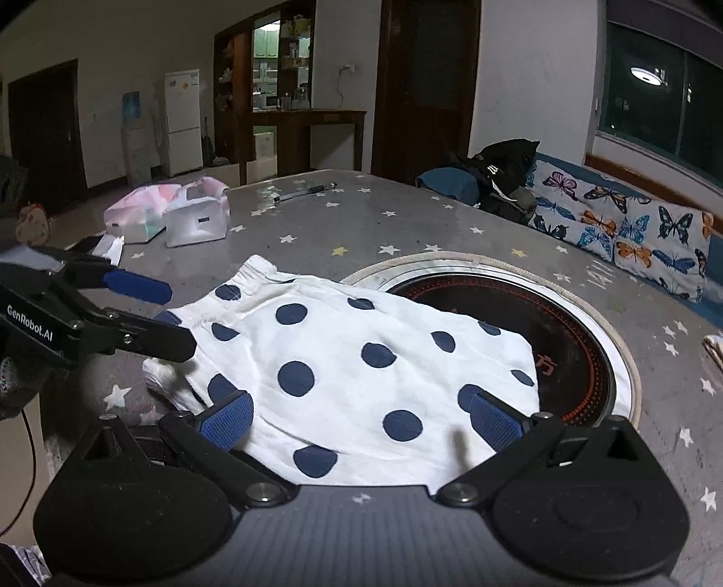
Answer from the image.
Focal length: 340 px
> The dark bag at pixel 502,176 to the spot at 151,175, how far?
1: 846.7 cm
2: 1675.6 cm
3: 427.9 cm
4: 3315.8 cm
3: 427.9 cm
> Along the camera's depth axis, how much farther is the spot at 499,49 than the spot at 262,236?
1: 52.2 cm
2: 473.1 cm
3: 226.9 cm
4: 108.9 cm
4: 108.9 cm
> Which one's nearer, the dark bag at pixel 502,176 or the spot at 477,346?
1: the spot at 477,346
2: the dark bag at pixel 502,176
1: the spot at 477,346
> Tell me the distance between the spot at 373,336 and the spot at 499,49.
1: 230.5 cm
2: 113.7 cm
1: 230.5 cm
